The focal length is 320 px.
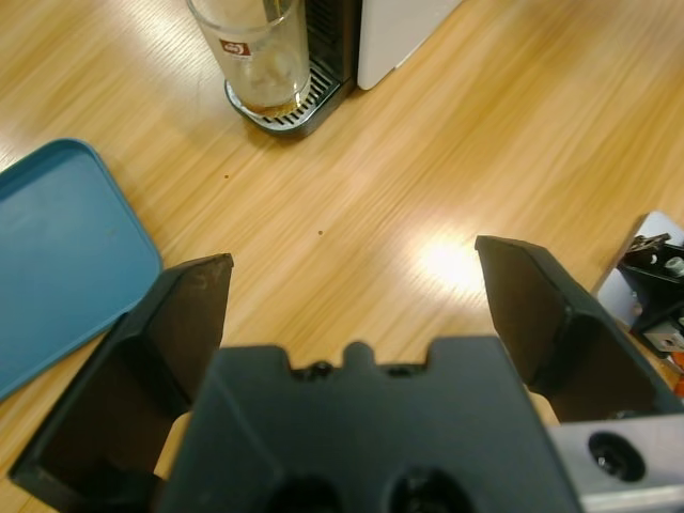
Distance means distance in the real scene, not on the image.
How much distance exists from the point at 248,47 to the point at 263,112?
0.211 ft

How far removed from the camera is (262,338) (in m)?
0.262

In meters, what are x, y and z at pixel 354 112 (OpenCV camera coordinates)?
(0.005, -0.154, 0.297)

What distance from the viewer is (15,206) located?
26.9 cm

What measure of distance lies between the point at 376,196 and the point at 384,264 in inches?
2.47

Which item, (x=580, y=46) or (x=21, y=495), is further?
(x=580, y=46)

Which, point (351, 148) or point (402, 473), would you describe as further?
point (351, 148)

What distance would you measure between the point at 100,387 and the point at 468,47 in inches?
15.40

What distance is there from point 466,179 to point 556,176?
0.281 feet

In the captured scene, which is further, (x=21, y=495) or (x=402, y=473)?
(x=21, y=495)

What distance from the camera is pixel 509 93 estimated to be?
0.306 m

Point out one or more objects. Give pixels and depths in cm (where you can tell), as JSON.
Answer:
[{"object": "teal tray", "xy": [53, 257], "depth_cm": 26.4}, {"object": "clear drinking glass", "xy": [257, 53]}]

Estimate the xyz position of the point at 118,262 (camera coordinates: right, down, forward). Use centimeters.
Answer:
(-19.4, -1.2, 26.6)

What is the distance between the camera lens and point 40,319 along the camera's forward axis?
255 millimetres

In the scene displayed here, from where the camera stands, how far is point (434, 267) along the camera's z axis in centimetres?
27.7

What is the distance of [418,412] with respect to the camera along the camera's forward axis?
4.7cm

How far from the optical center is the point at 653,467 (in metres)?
0.043

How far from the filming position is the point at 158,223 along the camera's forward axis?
273 mm
